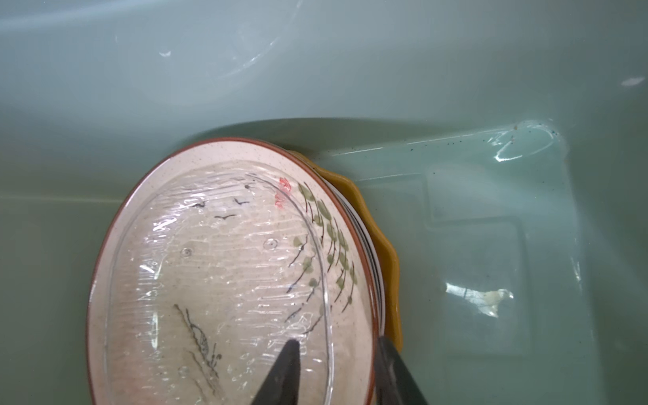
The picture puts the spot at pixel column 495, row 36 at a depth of 0.096m.
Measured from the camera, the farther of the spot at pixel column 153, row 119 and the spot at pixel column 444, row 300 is the spot at pixel column 444, row 300.
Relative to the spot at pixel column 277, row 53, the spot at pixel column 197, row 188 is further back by 0.063m.
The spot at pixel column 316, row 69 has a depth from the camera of 0.113m.
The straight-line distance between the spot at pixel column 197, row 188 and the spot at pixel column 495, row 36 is 0.165m.
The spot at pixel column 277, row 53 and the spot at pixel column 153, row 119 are 0.086m apart.
